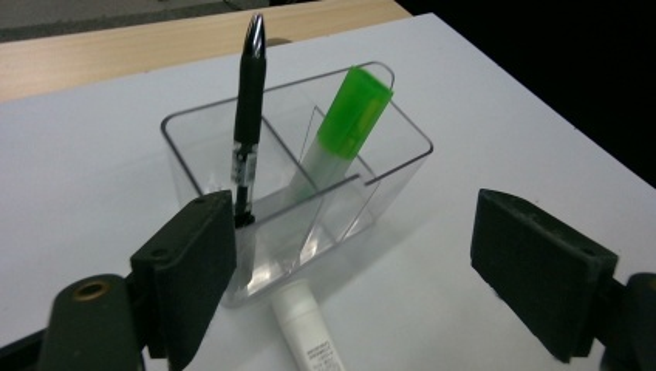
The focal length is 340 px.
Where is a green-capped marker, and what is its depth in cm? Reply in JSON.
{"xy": [348, 116], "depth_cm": 16.0}
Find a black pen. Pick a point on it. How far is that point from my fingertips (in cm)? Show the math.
Where the fingertips would meet: pixel (356, 208), depth ≈ 11.4 cm
Black pen: pixel (249, 108), depth ≈ 14.5 cm
Ahead = object depth − fingertip depth = 14.5 − 11.4 = 3.1 cm
Right of the fingertips ≈ -4.3 cm
Down from the fingertips ≈ -4.1 cm
Straight-line distance = √(ahead² + right² + down²) = √(3.1² + (-4.3)² + (-4.1)²) = 6.7 cm
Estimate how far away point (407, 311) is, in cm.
22.2
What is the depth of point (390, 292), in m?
0.226
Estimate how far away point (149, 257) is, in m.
0.064
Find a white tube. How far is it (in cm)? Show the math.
Pixel: (310, 342)
Opposite edges: (287, 340), (325, 323)
Size in the image = √((325 − 287)² + (340 − 323)²) = 42 px
Physical size ≈ 2.2 cm
Depth = focal length × physical size / size in the image = 340 × 2.2 / 42 = 17.8 cm
